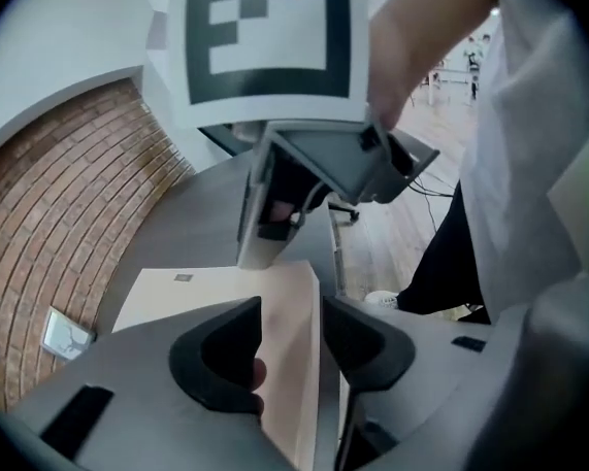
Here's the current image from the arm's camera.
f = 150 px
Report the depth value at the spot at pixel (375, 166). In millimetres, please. Around 74 millimetres.
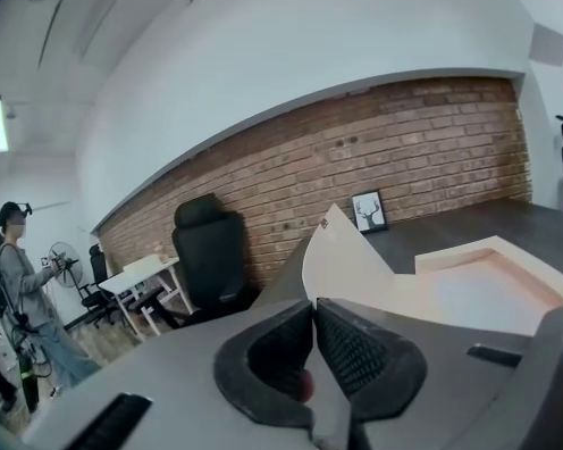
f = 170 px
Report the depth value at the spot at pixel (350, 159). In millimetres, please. Around 724 millimetres.
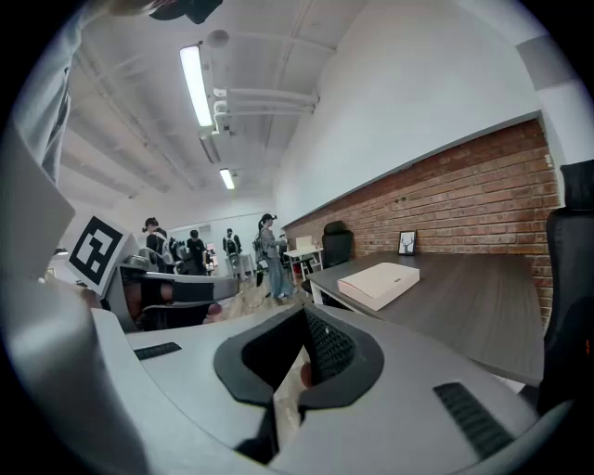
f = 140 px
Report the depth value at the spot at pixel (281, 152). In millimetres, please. Around 3017 millimetres.
